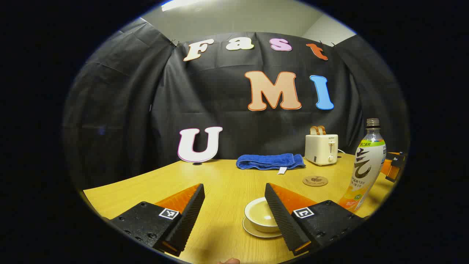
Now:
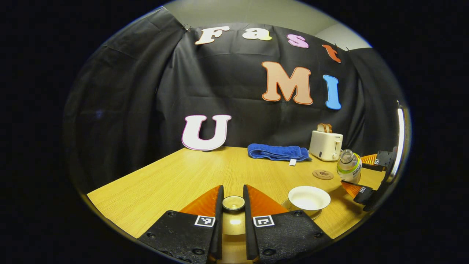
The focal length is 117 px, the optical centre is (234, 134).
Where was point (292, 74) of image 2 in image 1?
[276, 80]
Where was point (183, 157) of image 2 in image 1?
[176, 169]
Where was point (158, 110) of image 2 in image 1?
[154, 127]
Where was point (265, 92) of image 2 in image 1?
[250, 103]
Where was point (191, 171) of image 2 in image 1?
[177, 181]
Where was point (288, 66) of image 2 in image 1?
[272, 73]
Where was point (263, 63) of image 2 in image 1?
[246, 74]
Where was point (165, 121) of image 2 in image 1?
[161, 137]
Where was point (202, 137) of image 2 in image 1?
[196, 150]
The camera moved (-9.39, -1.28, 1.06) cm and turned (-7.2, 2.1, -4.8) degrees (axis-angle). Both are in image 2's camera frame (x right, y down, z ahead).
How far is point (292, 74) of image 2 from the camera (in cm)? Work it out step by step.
Match in image 1: (276, 80)
Lens distortion: too large to triangulate
Estimated depth ≈ 67.7 cm
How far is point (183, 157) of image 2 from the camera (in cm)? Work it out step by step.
Match in image 1: (176, 169)
Lens distortion: too large to triangulate
Estimated depth ≈ 49.6 cm
